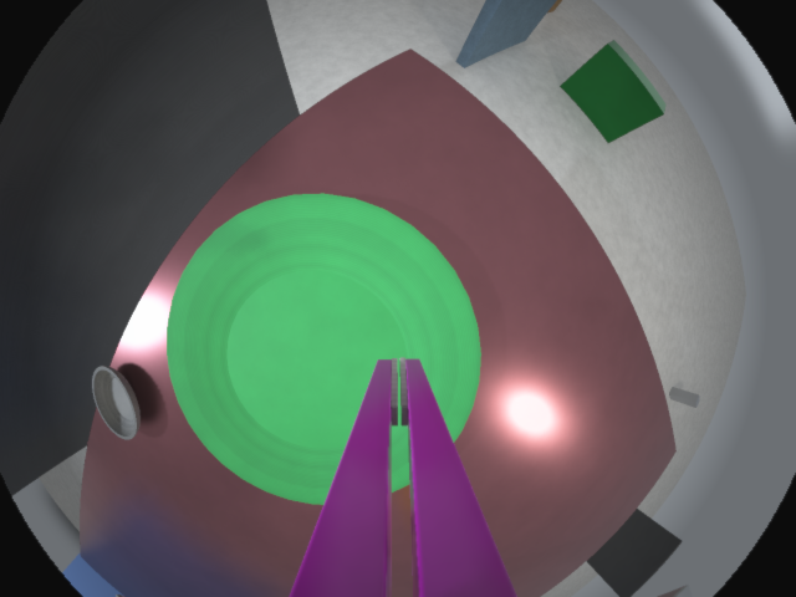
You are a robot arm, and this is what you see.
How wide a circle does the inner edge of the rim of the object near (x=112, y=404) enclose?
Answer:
about 7 centimeters
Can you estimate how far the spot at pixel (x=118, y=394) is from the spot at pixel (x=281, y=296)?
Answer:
about 24 centimeters
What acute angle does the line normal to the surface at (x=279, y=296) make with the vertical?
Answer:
about 0 degrees
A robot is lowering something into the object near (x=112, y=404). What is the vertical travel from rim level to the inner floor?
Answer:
about 2 centimeters
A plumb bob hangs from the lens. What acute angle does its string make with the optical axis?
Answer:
about 8 degrees
